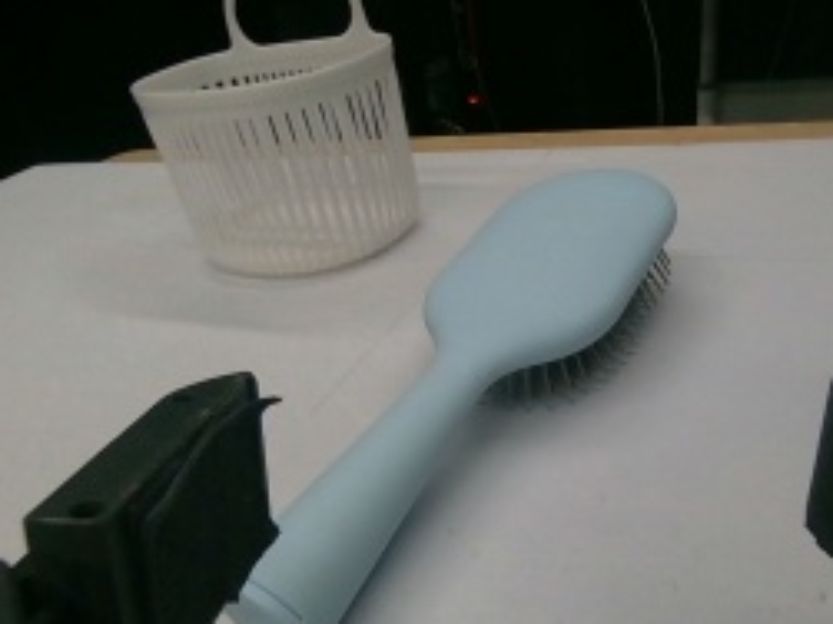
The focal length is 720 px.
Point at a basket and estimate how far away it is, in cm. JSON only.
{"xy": [277, 127], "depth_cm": 31.5}
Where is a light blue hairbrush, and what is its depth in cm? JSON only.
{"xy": [555, 270], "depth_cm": 24.2}
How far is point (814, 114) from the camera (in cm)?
148.6
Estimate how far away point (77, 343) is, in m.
0.345
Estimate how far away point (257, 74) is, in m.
0.397
